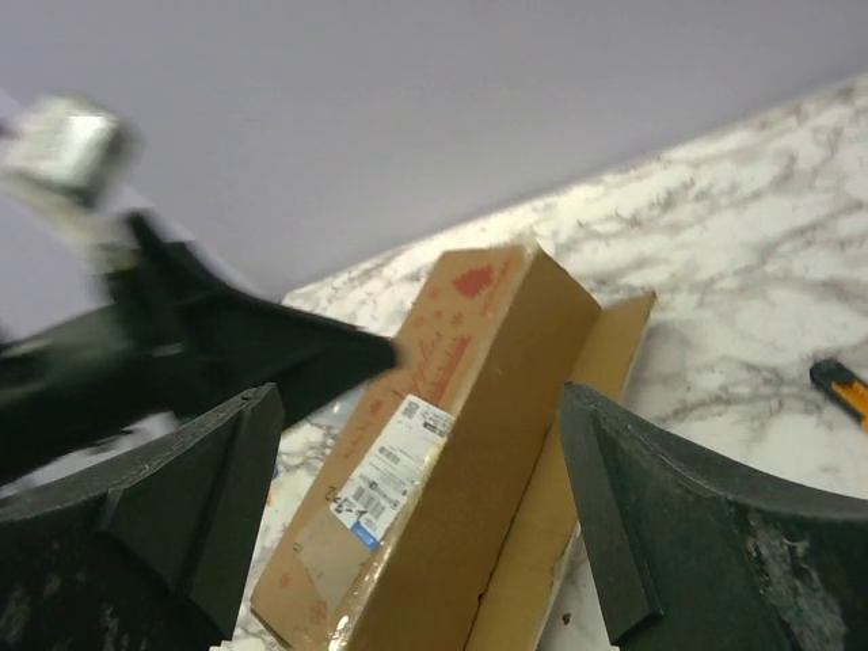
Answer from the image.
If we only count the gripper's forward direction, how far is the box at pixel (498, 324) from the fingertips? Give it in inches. approximately 9.7 in
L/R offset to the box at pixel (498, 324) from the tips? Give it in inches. right 2.5 in
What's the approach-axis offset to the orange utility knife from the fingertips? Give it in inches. approximately 6.0 in
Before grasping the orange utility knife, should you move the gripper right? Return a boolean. true
